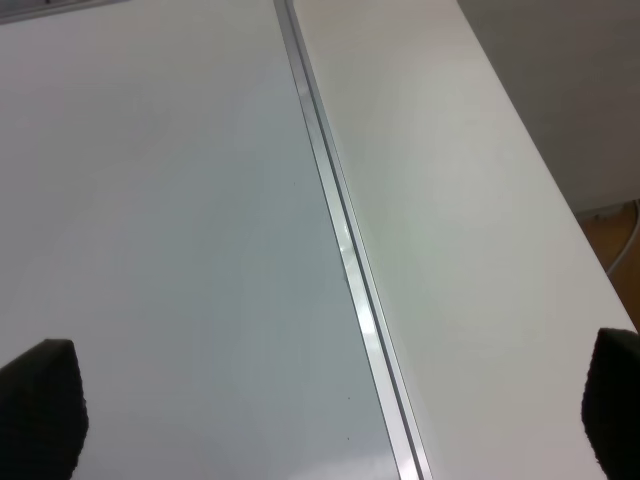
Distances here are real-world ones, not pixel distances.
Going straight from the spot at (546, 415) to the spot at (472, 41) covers 358 mm.
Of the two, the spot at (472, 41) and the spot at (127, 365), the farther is the spot at (472, 41).
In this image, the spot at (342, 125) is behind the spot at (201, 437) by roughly 149 mm.
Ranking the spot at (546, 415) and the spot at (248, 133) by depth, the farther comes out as the spot at (248, 133).
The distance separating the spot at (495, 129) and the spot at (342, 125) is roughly 128 mm.
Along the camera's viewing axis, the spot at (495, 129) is 512 mm out.
